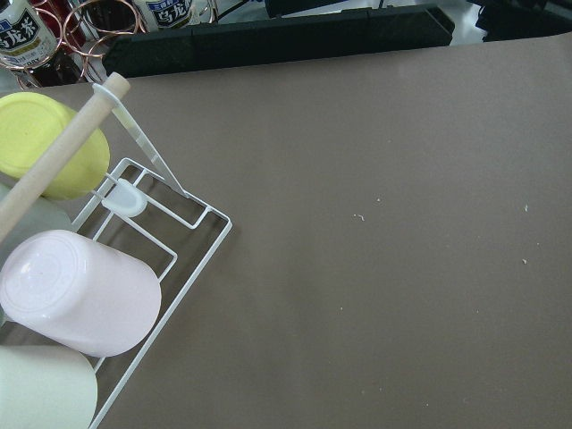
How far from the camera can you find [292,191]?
0.423m

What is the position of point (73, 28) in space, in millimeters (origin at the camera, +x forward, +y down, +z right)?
(546, -249, -280)

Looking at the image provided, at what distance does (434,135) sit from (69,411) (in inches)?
15.91

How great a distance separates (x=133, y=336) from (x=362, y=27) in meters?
0.375

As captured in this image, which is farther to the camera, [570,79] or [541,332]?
[570,79]

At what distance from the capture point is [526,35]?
0.528 m

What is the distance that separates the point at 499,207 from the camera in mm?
415

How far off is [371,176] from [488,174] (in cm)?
12.0

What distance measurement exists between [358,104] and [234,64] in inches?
5.80

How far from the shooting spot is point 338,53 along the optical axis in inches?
18.62

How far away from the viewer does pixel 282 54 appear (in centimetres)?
46.5

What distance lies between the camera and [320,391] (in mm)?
363

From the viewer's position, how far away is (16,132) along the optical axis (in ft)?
0.868

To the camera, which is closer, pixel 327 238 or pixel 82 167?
pixel 82 167

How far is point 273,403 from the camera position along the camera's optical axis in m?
0.360

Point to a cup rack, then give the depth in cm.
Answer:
(171, 259), 40.1 cm

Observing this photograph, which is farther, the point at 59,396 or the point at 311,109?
the point at 311,109

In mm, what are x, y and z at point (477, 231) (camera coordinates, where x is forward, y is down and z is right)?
(407, 15, 187)
